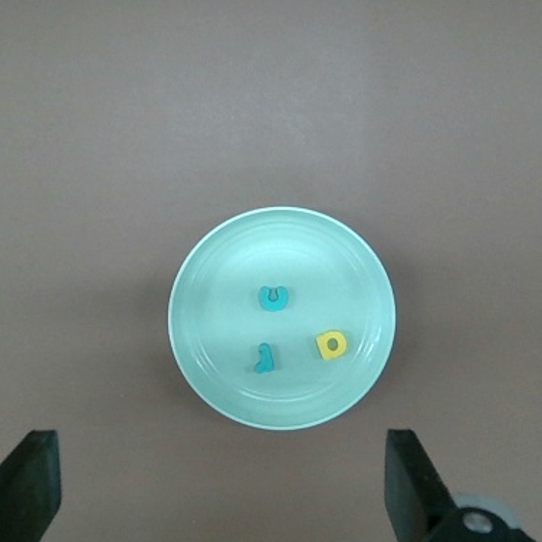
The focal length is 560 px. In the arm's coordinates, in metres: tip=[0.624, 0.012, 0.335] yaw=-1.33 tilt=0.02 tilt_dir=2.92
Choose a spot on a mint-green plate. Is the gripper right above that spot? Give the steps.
Mint-green plate: at (301, 250)
Spot straight below the gripper: (251, 261)
Error right in the picture ~ 0.044 m
Error up in the picture ~ 0.009 m
Picture right, in the arm's axes = (cos(yaw), sin(yaw)) = (cos(-1.33), sin(-1.33)) = (0.238, -0.971)
Picture up, in the arm's axes = (-sin(yaw), cos(yaw)) = (0.971, 0.238)
Move = error right * picture right + error up * picture up = 0.044 * (0.238, -0.971) + 0.009 * (0.971, 0.238) = (0.019, -0.041) m
New position = tip + move = (0.624, 0.012) + (0.019, -0.041) = (0.643, -0.029) m
Distance to move = sqrt(0.019**2 + (-0.041)**2) = 0.045 m
Lined up (within 0.02 m)? 0.045 >= 0.02, so no
